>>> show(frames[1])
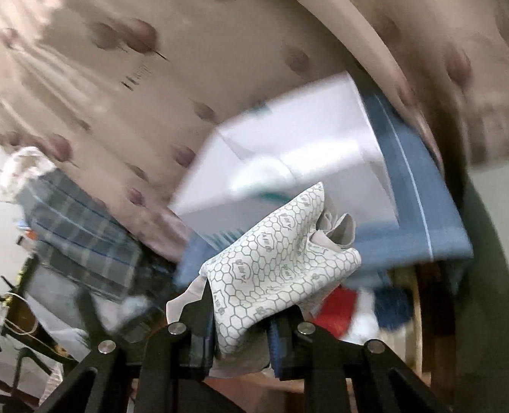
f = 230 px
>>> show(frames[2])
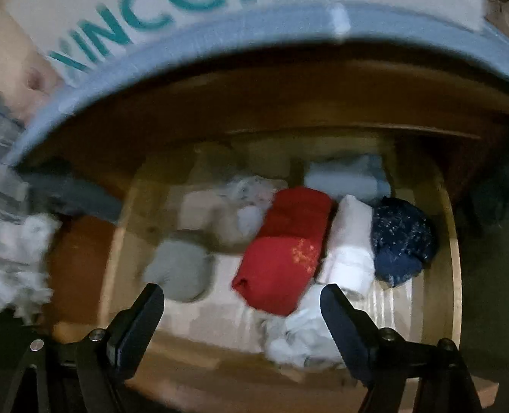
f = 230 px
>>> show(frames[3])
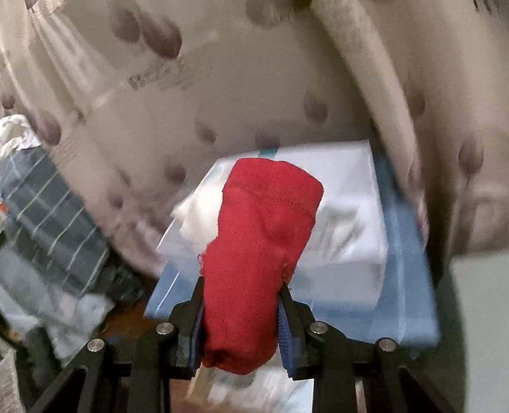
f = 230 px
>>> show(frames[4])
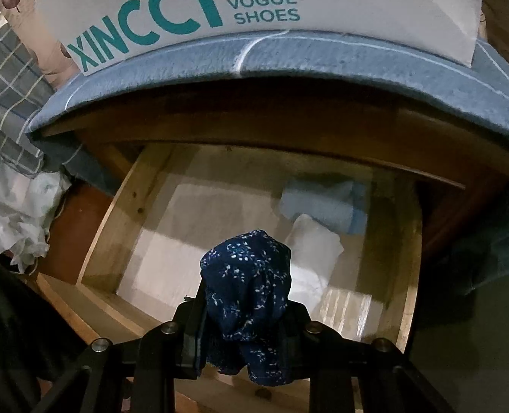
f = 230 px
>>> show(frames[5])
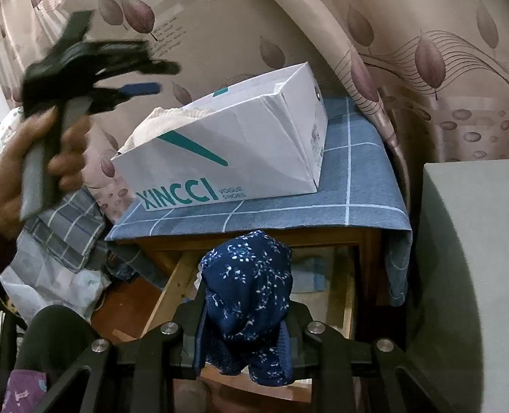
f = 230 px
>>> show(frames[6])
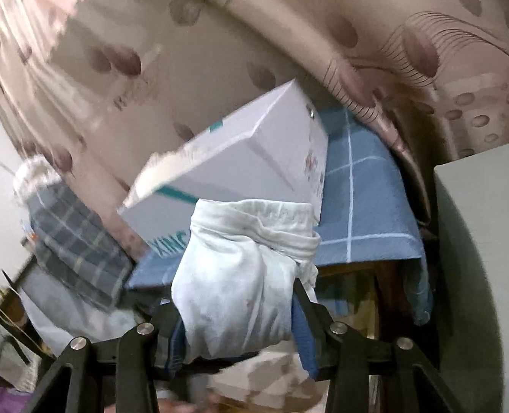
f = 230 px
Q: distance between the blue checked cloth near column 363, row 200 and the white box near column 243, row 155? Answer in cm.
approximately 12.2 centimeters

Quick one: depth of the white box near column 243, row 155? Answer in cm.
approximately 19.7 centimeters

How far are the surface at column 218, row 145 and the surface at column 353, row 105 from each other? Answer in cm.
approximately 27.3 centimeters

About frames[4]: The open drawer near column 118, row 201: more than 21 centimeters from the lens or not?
yep

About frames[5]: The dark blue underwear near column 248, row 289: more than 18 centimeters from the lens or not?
nope

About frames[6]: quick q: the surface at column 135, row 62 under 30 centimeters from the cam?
nope

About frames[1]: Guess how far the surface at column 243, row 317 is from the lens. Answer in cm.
approximately 8.0 centimeters

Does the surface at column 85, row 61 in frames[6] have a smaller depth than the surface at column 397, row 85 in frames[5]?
nope

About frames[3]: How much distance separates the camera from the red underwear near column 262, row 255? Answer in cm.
approximately 9.9 centimeters

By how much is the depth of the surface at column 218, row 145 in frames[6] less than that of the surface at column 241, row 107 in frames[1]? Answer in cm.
12.0 centimeters

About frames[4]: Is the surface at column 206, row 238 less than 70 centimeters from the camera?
yep

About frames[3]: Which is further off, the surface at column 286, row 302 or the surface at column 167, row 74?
the surface at column 167, row 74

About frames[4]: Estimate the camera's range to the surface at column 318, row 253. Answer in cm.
approximately 21.1 centimeters

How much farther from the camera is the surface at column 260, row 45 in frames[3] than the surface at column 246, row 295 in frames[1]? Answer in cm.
28.0 centimeters

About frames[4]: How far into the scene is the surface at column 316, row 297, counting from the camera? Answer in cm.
approximately 20.6 centimeters

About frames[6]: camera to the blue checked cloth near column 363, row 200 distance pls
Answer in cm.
approximately 21.0 centimeters

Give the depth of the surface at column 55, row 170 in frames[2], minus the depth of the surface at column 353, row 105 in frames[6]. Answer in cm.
-9.2 centimeters

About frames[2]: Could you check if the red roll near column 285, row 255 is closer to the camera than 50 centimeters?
yep

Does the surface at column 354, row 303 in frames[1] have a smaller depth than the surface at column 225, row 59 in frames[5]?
yep

